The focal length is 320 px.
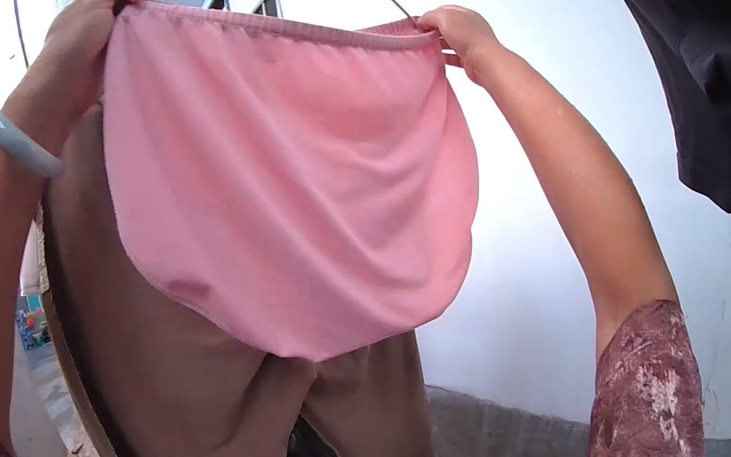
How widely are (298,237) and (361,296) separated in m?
0.072

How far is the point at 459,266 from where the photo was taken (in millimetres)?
305

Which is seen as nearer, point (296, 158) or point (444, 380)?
point (296, 158)

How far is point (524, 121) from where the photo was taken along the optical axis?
0.758 feet

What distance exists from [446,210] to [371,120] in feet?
0.393

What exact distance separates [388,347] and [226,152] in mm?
391

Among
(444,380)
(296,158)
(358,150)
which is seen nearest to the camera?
(296,158)

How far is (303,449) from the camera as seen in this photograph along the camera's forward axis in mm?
832

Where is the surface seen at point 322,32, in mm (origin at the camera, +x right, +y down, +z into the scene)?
(-28, -149, 205)

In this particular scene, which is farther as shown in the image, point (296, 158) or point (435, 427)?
point (435, 427)

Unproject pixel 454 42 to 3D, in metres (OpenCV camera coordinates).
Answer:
(0.093, -0.192, 0.277)

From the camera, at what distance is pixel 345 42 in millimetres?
223

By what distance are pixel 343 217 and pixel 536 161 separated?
0.166 metres

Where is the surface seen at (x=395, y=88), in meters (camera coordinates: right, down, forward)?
(0.028, -0.126, 0.265)

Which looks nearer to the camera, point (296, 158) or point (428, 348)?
point (296, 158)

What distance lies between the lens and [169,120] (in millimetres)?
153

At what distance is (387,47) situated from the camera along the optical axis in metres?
0.253

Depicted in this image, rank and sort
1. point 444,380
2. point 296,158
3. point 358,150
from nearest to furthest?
point 296,158
point 358,150
point 444,380

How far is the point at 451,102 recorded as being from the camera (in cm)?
33.5

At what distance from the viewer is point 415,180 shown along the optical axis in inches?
11.57

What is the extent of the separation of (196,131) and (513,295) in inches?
26.61

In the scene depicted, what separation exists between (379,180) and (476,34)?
18.4 cm

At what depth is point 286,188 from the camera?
0.207 metres
